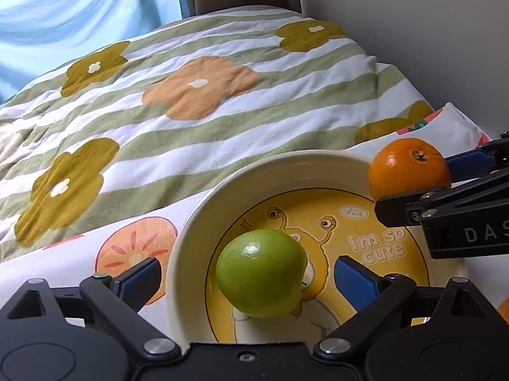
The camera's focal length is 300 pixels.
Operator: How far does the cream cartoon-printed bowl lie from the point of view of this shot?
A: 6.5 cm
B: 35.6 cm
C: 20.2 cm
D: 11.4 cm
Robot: C
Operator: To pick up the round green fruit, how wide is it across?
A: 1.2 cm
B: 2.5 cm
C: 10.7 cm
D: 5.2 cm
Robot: D
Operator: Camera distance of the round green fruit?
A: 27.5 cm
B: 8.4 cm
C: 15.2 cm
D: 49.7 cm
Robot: C
